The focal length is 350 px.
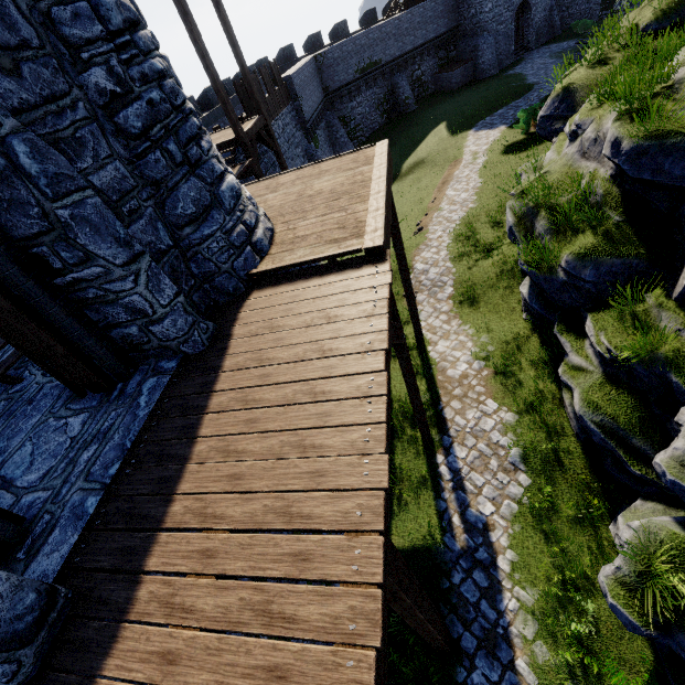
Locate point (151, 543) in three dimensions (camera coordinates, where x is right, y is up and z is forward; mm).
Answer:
(-1699, -1788, 3137)

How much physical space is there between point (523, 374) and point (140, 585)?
9252mm

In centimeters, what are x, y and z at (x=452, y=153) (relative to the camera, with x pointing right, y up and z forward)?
(721, 1233, 2311)

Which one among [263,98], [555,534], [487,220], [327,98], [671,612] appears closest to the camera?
[671,612]

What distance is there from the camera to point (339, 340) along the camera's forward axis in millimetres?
4293

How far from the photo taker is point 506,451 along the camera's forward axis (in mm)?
8260

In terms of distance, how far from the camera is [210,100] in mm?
20182

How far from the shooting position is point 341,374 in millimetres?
3880

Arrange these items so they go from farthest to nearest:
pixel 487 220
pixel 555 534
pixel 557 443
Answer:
1. pixel 487 220
2. pixel 557 443
3. pixel 555 534

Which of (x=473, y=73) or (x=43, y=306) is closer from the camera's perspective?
(x=43, y=306)

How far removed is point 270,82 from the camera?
18986mm

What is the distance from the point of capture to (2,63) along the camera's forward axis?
130 inches

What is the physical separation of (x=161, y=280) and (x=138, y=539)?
2.95m

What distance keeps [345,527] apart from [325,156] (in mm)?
29889

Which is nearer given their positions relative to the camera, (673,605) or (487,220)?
(673,605)

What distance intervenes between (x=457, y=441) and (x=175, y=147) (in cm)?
841

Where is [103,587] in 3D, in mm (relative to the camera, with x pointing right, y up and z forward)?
(-2028, -2075, 2983)

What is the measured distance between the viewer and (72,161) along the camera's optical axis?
3.83 metres

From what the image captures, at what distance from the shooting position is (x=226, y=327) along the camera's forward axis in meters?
5.31

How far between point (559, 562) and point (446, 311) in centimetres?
791

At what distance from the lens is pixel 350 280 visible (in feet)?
16.9

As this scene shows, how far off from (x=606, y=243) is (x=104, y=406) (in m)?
9.51

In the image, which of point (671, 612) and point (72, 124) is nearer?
point (72, 124)
